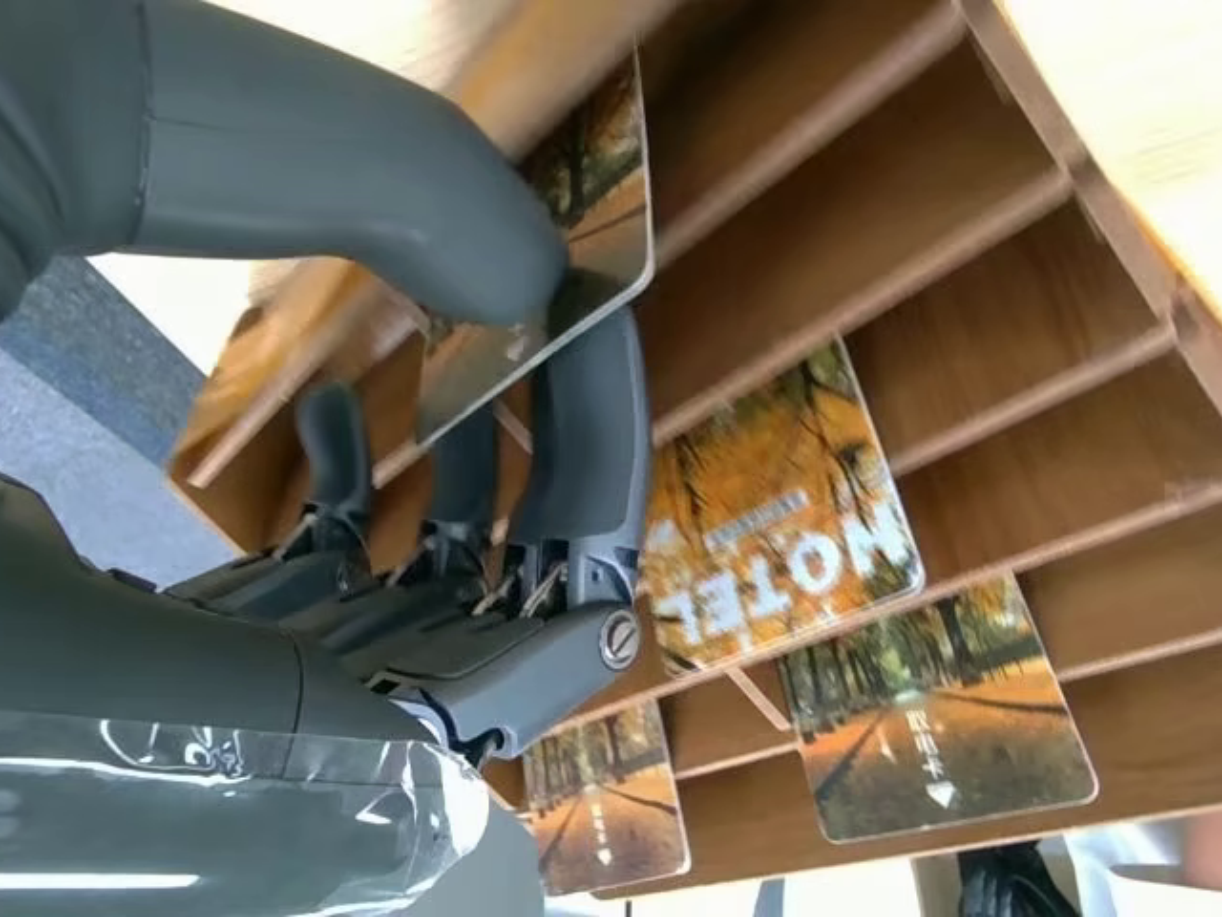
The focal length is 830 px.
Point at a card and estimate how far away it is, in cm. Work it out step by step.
Pixel: (925, 698)
Endpoints: (806, 774), (1058, 684)
Size in pixels = √((1058 - 806)² + (774 - 684)²) = 268 px
Real size ≈ 4.7 cm
Distance = focal length · real size / size in pixels = 830 · 4.7 / 268 = 14.6 cm
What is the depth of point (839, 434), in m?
0.123
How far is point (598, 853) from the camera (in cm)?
18.8
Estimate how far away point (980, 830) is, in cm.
14.0
